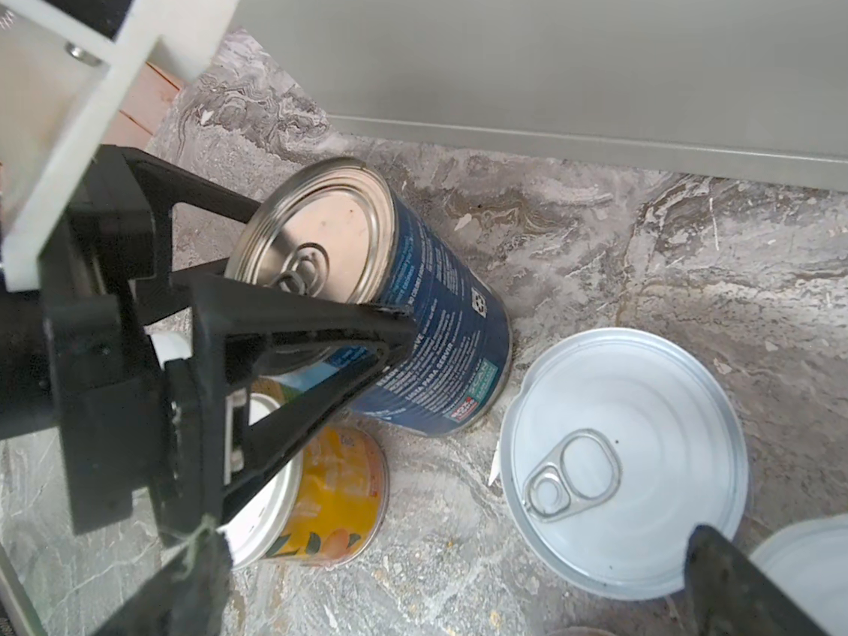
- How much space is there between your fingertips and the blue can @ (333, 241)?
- ~11.9 cm
